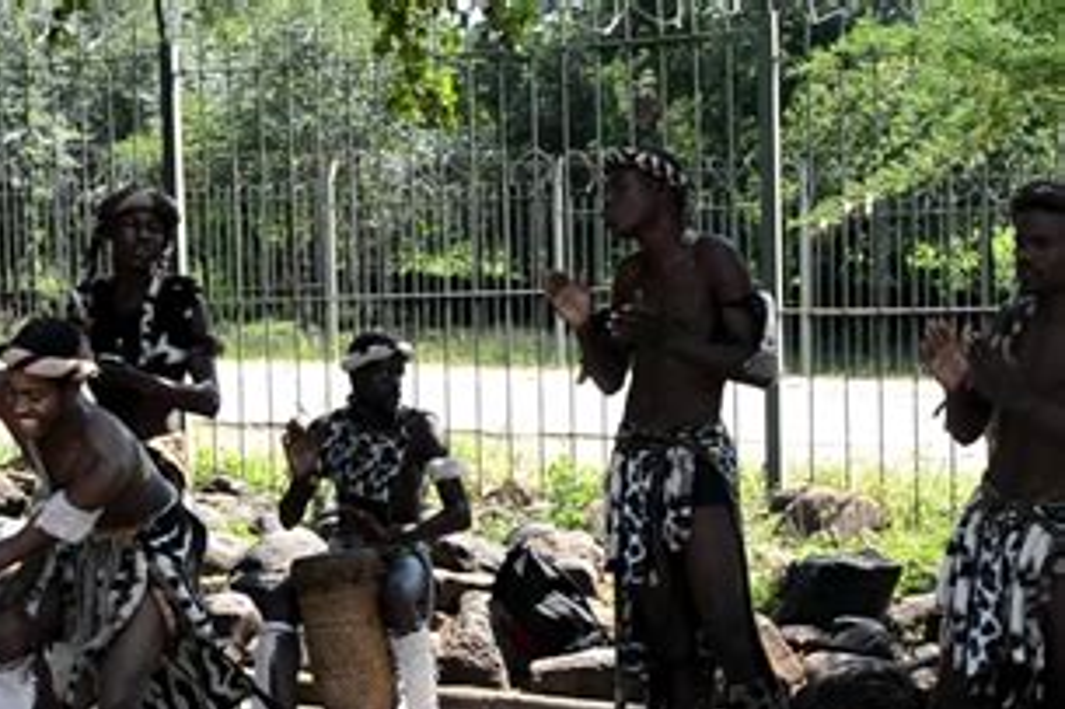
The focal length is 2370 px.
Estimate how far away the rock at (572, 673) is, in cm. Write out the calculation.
Endpoints: (530, 668), (616, 675)
True span ≈ 32.3 cm
Span in the image = √((616 − 530)² + (675 − 668)²) = 86 px
Distance = focal length × true span / span in the image = 2370 × 32.3 / 86 = 890.1 cm
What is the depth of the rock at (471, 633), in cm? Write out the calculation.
Endpoints: (471, 590), (491, 687)
True span ≈ 38.1 cm
Span in the image = √((491 − 471)² + (687 − 590)²) = 99 px
Distance = focal length × true span / span in the image = 2370 × 38.1 / 99 = 912.1 cm
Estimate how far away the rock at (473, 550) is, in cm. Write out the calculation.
Endpoints: (432, 551), (505, 553)
True span ≈ 31.9 cm
Span in the image = √((505 − 432)² + (553 − 551)²) = 73 px
Distance = focal length × true span / span in the image = 2370 × 31.9 / 73 = 1035.7 cm
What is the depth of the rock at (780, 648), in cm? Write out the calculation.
Endpoints: (758, 612), (797, 690)
True span ≈ 29.2 cm
Span in the image = √((797 − 758)² + (690 − 612)²) = 87 px
Distance = focal length × true span / span in the image = 2370 × 29.2 / 87 = 795.4 cm
